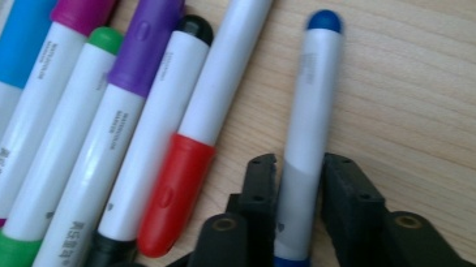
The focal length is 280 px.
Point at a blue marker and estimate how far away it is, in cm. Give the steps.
Position in the image: (305, 149)
Edge pixels: (284, 159), (321, 165)
Apparent span = √((321 − 284)² + (165 − 159)²) = 37 px
Real span ≈ 1.1 cm
Depth = focal length × real span / apparent span = 280 × 1.1 / 37 = 8.3 cm
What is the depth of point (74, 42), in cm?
11.2
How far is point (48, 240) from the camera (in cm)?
10.9
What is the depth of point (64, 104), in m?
0.110
